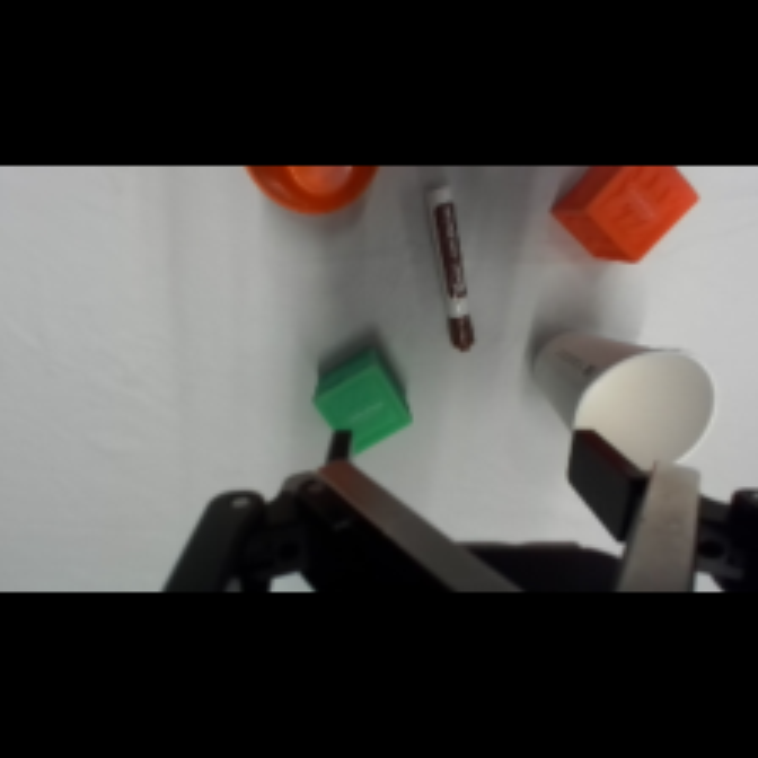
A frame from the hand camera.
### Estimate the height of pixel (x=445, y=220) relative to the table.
~0.7 inches.

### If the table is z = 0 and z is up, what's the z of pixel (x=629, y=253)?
~2.0 inches.

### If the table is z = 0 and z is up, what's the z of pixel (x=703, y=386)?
~3.9 inches.

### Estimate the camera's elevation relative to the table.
~13.1 inches.

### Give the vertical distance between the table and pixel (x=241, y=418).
~0.0 inches.

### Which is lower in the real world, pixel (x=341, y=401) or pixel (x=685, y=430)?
Pixel (x=341, y=401).

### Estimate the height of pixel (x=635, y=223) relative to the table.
~2.0 inches.

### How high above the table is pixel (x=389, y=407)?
~1.8 inches.

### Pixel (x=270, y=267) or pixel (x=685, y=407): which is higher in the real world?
Pixel (x=685, y=407).

